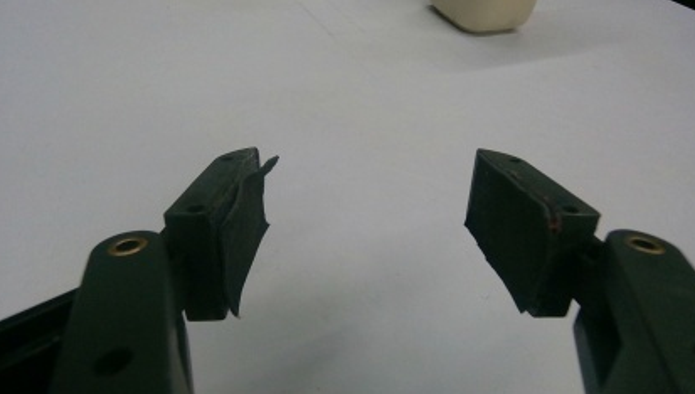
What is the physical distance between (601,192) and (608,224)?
2.6 centimetres

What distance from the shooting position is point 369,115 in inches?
9.08

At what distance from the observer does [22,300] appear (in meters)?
0.128

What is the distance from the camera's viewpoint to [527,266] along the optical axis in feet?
0.275

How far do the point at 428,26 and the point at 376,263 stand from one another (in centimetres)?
26.5

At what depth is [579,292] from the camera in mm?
77

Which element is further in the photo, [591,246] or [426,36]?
[426,36]

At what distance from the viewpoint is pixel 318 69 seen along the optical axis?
0.851 feet

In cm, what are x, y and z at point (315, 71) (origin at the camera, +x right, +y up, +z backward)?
(-2.2, 8.8, -25.7)

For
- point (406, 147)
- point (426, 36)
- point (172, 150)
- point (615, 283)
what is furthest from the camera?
point (426, 36)

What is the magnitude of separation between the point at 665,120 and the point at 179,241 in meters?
0.354

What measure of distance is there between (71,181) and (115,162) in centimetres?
1.9

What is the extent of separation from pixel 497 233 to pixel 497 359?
0.068 m

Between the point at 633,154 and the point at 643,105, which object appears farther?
the point at 643,105

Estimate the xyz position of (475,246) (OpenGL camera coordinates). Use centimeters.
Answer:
(6.0, -2.3, -17.1)

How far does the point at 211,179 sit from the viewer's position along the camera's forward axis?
8.8cm

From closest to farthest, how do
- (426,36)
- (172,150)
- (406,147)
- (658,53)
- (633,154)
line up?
(172,150)
(406,147)
(633,154)
(426,36)
(658,53)

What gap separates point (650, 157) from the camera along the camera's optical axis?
0.794ft

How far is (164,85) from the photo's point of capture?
0.223 meters

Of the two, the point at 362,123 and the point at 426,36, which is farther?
the point at 426,36

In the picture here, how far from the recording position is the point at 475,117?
0.246m

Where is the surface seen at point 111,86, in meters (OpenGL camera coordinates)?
(-0.139, 0.065, -0.215)

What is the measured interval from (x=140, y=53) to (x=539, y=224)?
26.3cm
